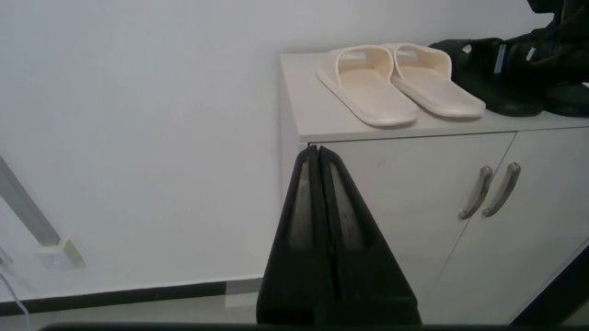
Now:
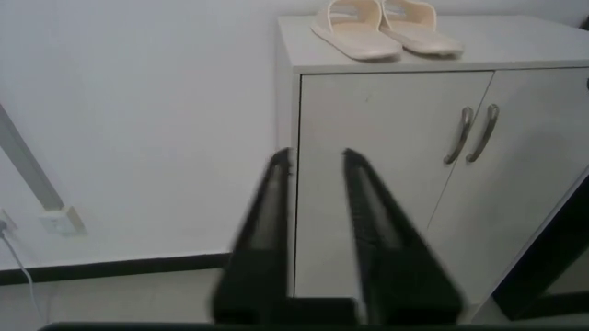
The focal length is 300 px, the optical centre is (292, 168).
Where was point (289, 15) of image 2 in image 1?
[293, 51]
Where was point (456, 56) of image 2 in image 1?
[476, 119]
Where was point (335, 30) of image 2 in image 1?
[344, 84]
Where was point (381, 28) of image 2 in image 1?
[392, 79]
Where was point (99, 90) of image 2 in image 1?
[95, 128]
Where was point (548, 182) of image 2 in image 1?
[568, 231]
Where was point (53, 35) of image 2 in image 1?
[46, 75]
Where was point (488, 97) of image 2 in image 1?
[508, 157]
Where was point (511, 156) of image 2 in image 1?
[530, 209]
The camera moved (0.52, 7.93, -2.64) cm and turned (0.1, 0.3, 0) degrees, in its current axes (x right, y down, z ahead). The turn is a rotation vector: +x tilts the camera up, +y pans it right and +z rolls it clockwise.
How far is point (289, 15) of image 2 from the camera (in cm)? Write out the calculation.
Match in image 1: (293, 51)
Lens distortion: small
Without the rotation = (293, 51) rotated by (-0.1, -0.3, 0) degrees = (291, 52)
Shift in y = 52 - 15 = 37 px
Pixels from centre = 52 - 168 = -116 px
Depth = (focal length * move down - pixels from centre * move ahead) / shift = (300 * 7.93 - (-116) * (-2.64)) / 37 = (2379 - 306.24) / 37 = 2072.76 / 37 = 56.0 cm
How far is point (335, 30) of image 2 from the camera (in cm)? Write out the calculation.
Match in image 1: (344, 84)
Lens distortion: small
Without the rotation = (344, 84) rotated by (-0.1, -0.3, 0) degrees = (342, 85)
Shift in y = 85 - 30 = 55 px
Pixels from centre = 85 - 168 = -83 px
Depth = (focal length * move down - pixels from centre * move ahead) / shift = (300 * 7.93 - (-83) * (-2.64)) / 55 = (2379 - 219.12) / 55 = 2159.88 / 55 = 39.3 cm
